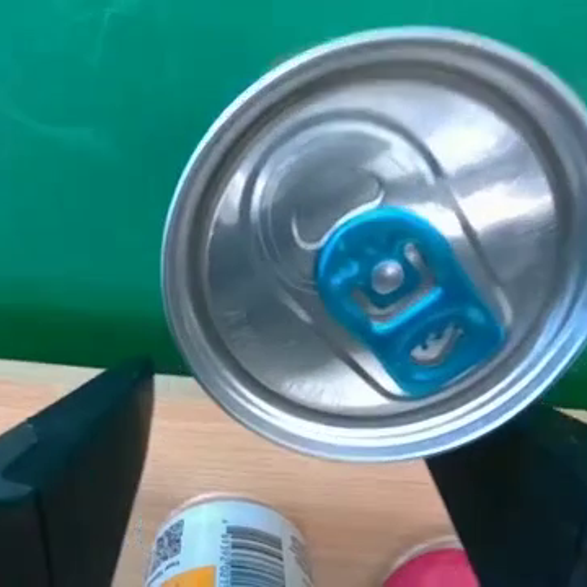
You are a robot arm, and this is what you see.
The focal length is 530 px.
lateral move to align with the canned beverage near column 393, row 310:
0.4 inches right
